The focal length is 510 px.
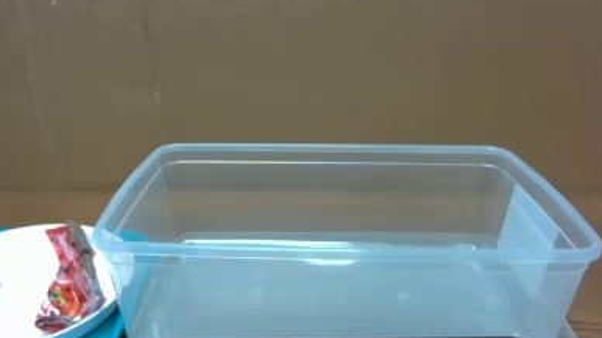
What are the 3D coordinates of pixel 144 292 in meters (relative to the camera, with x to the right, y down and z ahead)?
(-0.099, 0.077, 0.307)

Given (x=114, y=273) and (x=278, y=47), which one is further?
(x=278, y=47)

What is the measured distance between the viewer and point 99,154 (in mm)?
618

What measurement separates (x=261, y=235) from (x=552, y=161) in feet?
1.229

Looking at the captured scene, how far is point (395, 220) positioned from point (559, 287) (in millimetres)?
191

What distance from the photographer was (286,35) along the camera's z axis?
1.872 feet

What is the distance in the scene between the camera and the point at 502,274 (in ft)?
0.982

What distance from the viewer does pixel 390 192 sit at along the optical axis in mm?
476

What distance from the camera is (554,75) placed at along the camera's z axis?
0.589m

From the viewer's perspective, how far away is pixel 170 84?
0.588 metres

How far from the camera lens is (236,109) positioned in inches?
23.64

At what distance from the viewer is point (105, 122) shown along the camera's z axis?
0.603m

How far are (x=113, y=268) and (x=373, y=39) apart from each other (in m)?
0.391

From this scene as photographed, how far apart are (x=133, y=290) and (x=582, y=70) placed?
0.535m

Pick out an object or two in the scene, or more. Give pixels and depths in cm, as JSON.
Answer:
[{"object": "brown cardboard wall", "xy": [318, 38], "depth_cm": 57.2}]

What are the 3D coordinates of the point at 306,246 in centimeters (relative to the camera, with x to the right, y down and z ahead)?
(0.3, 4.5, 29.1)

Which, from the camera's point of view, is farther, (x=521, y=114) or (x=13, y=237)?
(x=521, y=114)

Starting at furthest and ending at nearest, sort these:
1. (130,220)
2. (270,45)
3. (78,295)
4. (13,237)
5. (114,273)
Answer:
(270,45) > (13,237) > (78,295) > (130,220) > (114,273)
